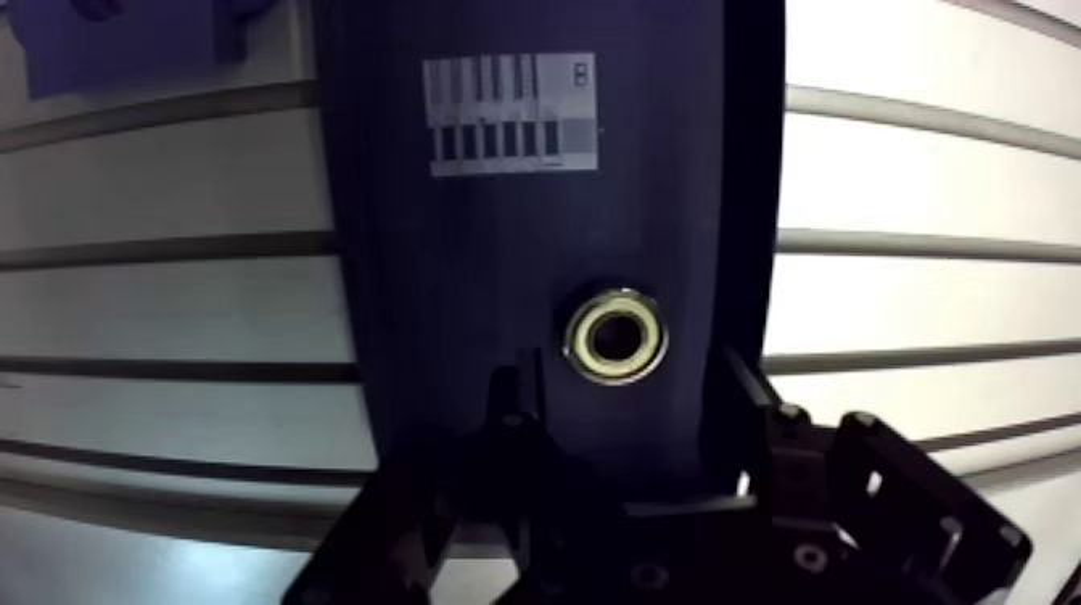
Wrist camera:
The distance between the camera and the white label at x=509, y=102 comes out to 174 mm.
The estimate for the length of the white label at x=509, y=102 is 50 mm.
